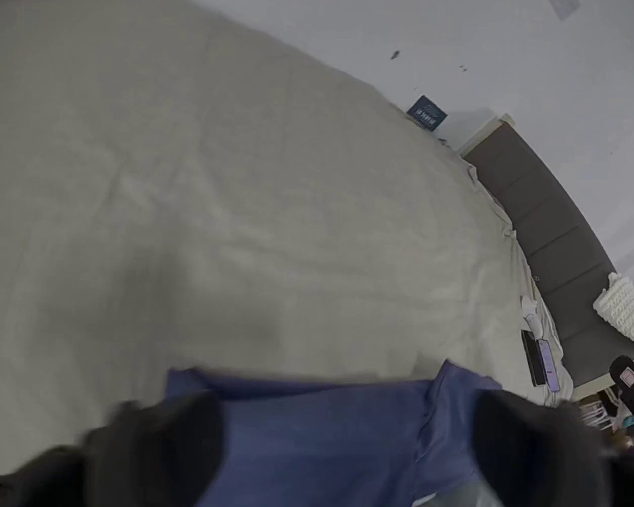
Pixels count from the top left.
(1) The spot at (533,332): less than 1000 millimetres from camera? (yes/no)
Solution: yes
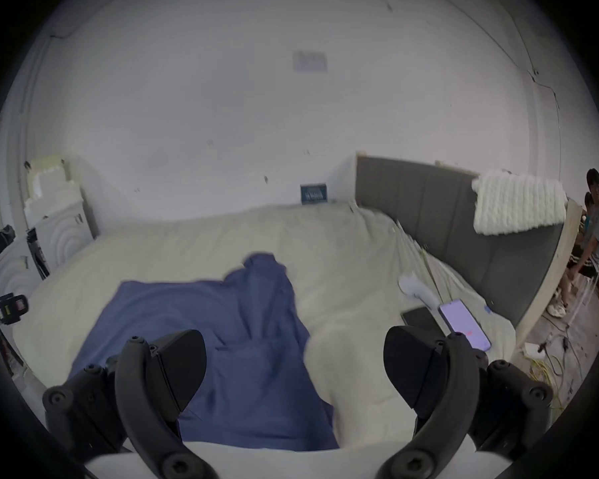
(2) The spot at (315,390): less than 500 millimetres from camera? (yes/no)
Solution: yes
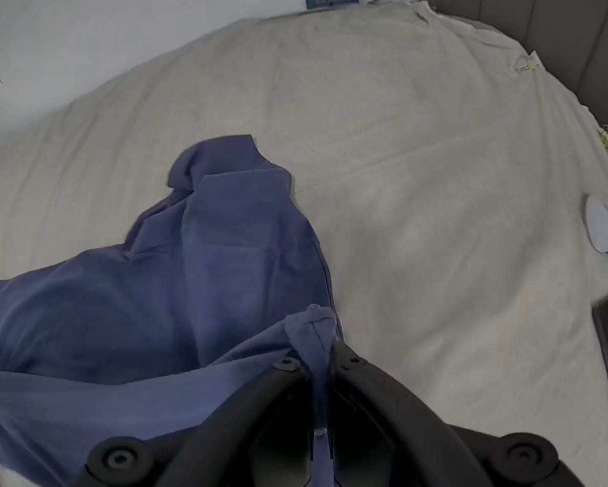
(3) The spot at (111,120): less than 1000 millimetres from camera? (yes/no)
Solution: yes
